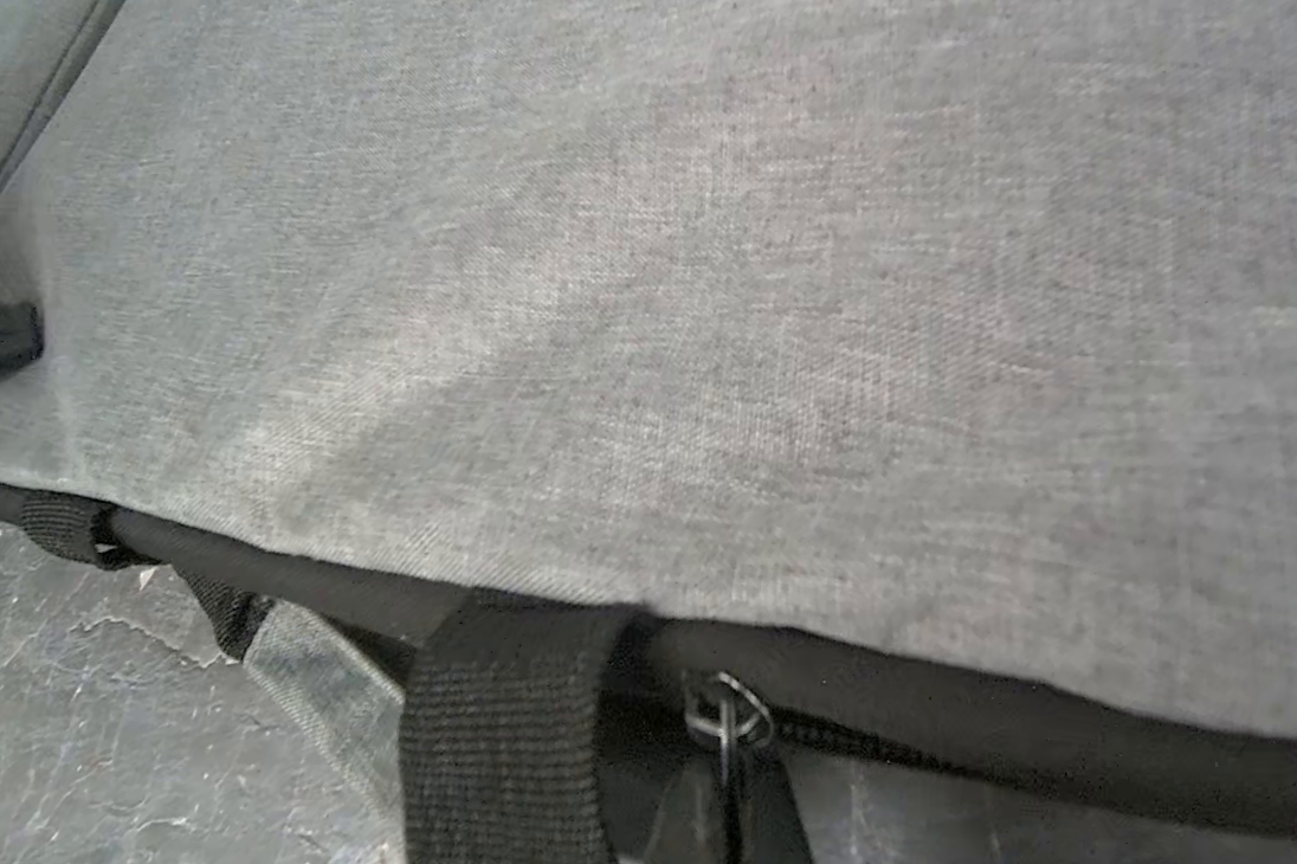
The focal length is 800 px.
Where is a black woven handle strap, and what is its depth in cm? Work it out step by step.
Pixel: (504, 827)
Opposite edges: (403, 836), (606, 839)
Span in the image = √((606 - 403)² + (839 - 836)²) = 203 px
Real span ≈ 2.7 cm
Distance from the camera = focal length × real span / span in the image = 800 × 2.7 / 203 = 10.6 cm
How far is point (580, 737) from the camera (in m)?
0.099
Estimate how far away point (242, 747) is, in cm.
17.9
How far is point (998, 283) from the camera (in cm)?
10.8
